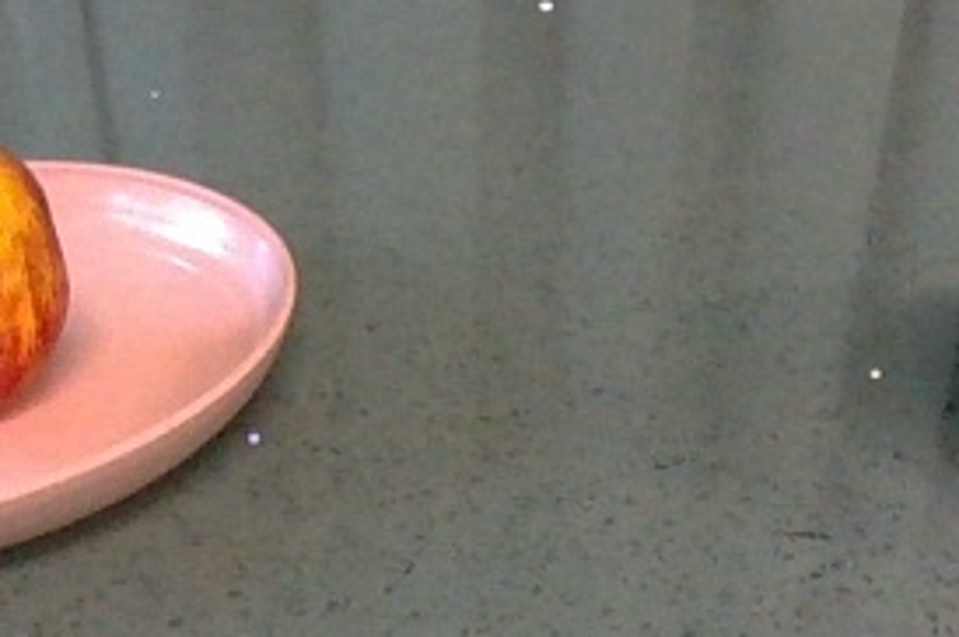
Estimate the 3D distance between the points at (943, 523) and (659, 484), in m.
0.067
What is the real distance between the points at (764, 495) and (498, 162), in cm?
22.1
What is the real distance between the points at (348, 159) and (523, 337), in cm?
15.5
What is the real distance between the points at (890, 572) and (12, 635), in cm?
19.2
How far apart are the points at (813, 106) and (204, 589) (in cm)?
36.6
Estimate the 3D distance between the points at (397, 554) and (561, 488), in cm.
4.7
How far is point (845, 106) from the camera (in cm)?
56.2
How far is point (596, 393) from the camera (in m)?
0.373
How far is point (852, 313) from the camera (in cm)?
41.3
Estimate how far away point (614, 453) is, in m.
0.348
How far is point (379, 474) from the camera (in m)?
0.340
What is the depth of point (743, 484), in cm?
33.5
